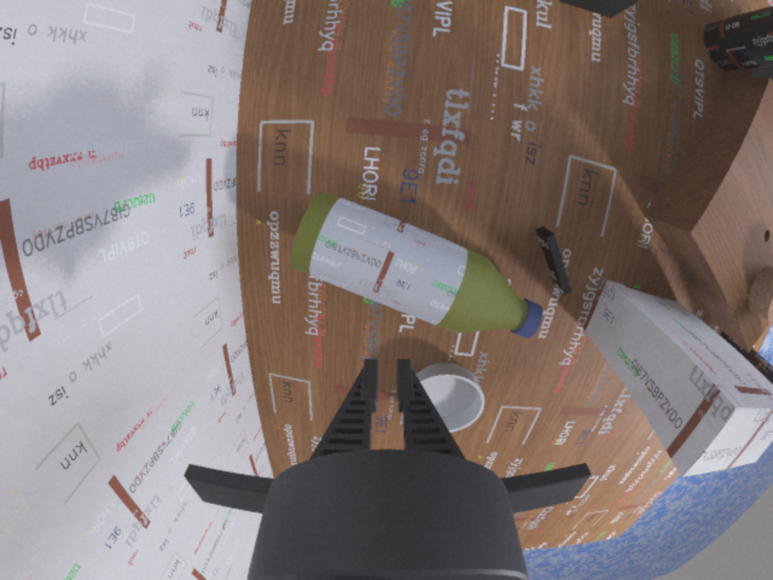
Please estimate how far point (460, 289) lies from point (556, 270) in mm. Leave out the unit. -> 89
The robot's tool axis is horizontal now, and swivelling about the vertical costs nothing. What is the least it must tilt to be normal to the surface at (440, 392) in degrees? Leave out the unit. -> 90
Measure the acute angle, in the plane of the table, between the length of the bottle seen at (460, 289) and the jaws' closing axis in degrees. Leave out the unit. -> 21
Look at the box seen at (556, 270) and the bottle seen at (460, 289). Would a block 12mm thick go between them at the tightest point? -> yes
